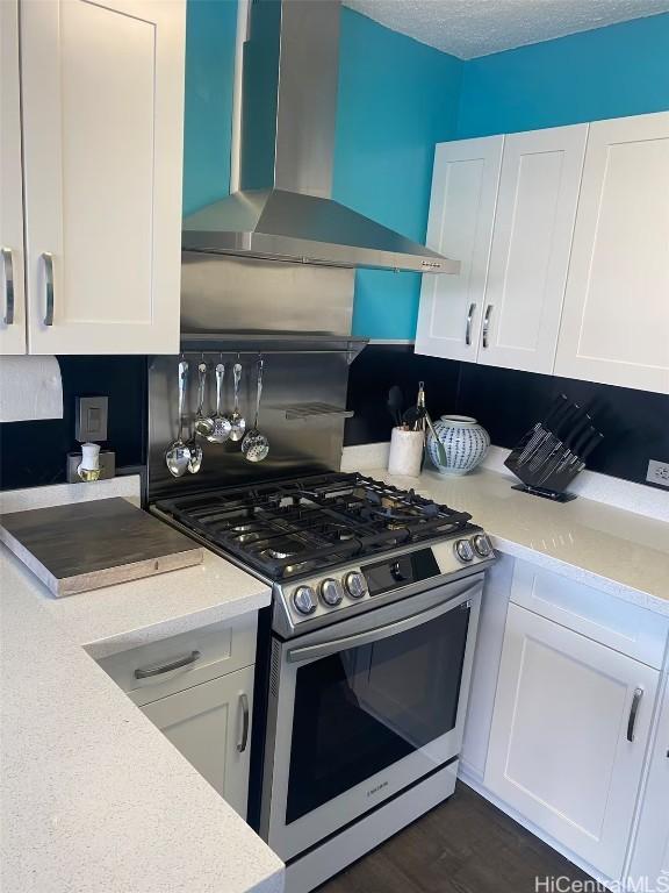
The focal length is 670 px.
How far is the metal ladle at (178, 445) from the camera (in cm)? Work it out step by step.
Edges: (179, 359), (179, 477)
True size across the line of sight: about 34.7 cm
Size in pixels = 477 - 359 = 118 px
Depth = focal length * true size / size in pixels = 670 * 34.7 / 118 = 197.0 cm
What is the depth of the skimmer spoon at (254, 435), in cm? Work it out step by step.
Edges: (259, 359), (258, 463)
True size across the line of sight: about 33.3 cm
Size in pixels = sqrt((259 - 258)^2 + (463 - 359)^2) = 104 px
Depth = focal length * true size / size in pixels = 670 * 33.3 / 104 = 214.5 cm
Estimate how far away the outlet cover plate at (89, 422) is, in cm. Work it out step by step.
Edges: (92, 396), (92, 443)
True size across the line of sight: about 12.6 cm
Size in pixels = 443 - 396 = 47 px
Depth = focal length * true size / size in pixels = 670 * 12.6 / 47 = 179.6 cm
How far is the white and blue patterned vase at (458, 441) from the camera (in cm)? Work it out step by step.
Edges: (426, 444), (490, 444)
True size across the line of sight: about 24.6 cm
Size in pixels = 490 - 426 = 64 px
Depth = focal length * true size / size in pixels = 670 * 24.6 / 64 = 257.5 cm
